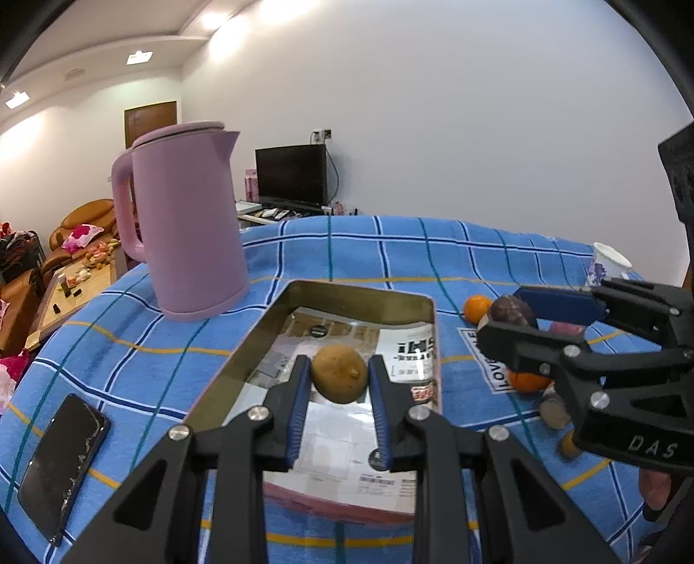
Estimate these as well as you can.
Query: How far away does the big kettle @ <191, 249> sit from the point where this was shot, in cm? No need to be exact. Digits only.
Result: 26
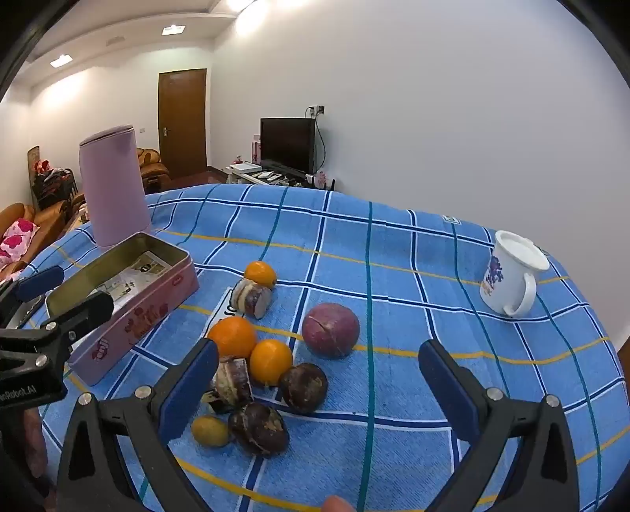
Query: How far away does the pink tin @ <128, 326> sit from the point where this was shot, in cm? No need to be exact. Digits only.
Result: 19
